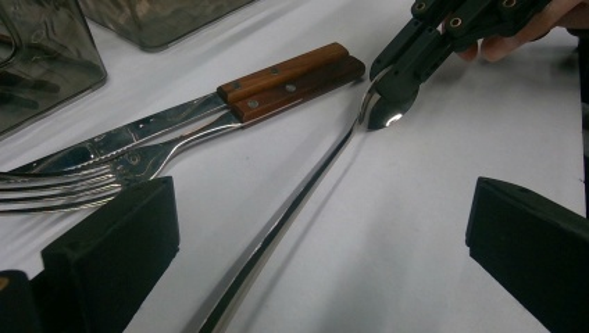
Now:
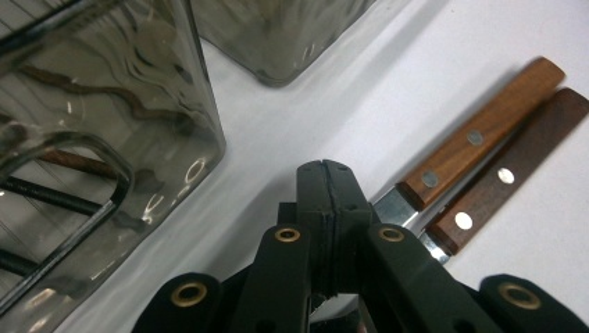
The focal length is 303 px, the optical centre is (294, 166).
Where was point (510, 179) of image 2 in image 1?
[292, 89]
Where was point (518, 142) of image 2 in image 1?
[303, 73]
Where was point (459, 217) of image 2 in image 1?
[250, 102]
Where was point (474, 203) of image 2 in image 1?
[264, 97]
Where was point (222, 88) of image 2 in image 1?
[114, 52]
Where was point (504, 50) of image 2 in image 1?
[313, 39]
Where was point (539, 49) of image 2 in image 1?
[338, 39]
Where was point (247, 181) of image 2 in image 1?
[120, 95]
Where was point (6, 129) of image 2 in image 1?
on the gripper
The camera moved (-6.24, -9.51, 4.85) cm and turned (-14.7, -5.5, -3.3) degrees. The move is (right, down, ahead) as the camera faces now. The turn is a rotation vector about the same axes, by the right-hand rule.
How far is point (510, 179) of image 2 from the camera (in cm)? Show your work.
Match in image 1: (292, 89)
Lens distortion: small
Corrected for the turn = (292, 89) rotated by (14.7, 5.5, 3.3) degrees = (330, -1)
Shift in x = 330 − 510 = -180 px
Pixels from centre = 330 − 294 = 36 px
Depth = (focal length × move right − pixels from centre × move ahead) / shift = (303 × (-6.24) − 36 × 4.85) / (-180) = (-1890.72 − 174.6) / (-180) = -2065.32 / (-180) = 11.5 cm
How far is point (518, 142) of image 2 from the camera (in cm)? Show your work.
Match in image 1: (303, 73)
Lens distortion: small
Corrected for the turn = (303, 73) rotated by (14.7, 5.5, 3.3) degrees = (344, -21)
Shift in x = 344 − 518 = -174 px
Pixels from centre = 344 − 294 = 50 px
Depth = (focal length × move right − pixels from centre × move ahead) / shift = (303 × (-6.24) − 50 × 4.85) / (-174) = (-1890.72 − 242.5) / (-174) = -2133.22 / (-174) = 12.3 cm
